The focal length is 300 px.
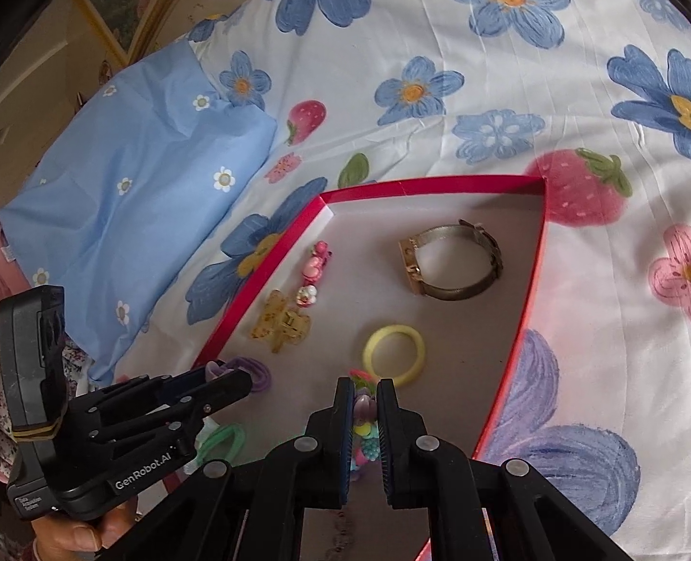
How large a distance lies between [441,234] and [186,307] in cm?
34.5

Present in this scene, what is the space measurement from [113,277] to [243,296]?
1.363 feet

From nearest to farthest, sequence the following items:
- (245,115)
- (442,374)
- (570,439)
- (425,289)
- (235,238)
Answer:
(570,439) → (442,374) → (425,289) → (235,238) → (245,115)

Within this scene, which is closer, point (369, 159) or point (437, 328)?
point (437, 328)

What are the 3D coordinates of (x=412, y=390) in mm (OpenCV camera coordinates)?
(33, 55, 138)

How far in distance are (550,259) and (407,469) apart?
0.157 meters

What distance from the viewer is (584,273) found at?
5.45 inches

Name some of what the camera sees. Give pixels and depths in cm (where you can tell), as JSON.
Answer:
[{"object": "blue pillow", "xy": [130, 211], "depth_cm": 50.1}, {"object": "clear bead bracelet", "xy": [327, 557]}, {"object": "yellow ring", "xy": [394, 353]}]

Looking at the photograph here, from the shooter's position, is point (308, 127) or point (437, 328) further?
point (308, 127)

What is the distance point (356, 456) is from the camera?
12.4 cm

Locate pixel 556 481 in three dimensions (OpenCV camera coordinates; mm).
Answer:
(87, 80, 77)

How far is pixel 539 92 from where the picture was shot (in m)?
0.268

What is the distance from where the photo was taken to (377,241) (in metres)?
0.231

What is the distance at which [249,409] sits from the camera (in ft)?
0.616

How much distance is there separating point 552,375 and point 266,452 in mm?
167

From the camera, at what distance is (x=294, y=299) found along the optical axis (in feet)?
0.786

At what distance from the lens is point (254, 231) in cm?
41.6

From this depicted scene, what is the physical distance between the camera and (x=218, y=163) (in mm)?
519
